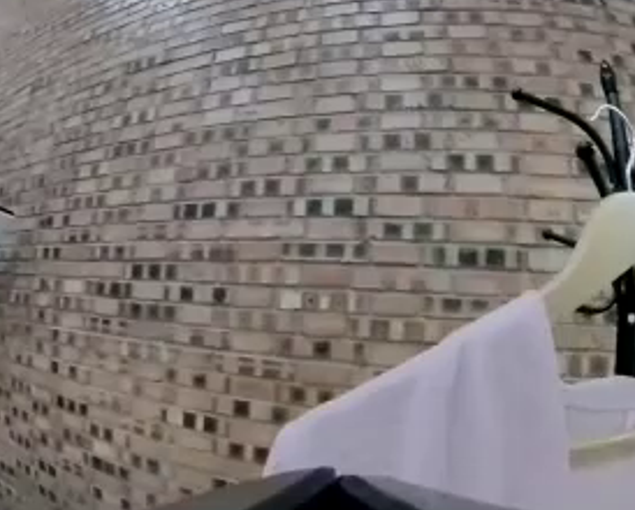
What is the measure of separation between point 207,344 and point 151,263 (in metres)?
0.369

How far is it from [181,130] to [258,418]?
104.8 centimetres

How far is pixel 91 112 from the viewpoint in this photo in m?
1.472

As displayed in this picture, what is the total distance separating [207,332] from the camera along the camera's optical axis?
42.01 inches

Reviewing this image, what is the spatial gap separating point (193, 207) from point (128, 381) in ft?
2.180

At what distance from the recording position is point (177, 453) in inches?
40.57

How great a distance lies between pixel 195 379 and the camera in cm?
105.2

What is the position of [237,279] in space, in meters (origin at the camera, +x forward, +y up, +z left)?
(1.067, -0.073, 0.248)

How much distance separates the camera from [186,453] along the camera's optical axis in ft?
3.347

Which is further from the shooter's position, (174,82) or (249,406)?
(174,82)

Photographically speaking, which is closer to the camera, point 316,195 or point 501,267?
point 501,267

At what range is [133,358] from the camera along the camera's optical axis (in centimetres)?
114.4

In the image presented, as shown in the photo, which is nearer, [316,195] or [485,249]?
[485,249]

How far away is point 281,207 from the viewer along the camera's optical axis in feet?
3.499

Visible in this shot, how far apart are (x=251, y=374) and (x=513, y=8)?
149.9 centimetres

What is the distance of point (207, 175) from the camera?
117.4cm

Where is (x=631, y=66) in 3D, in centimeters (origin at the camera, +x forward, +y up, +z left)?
(83.2, 66.4, -101.2)
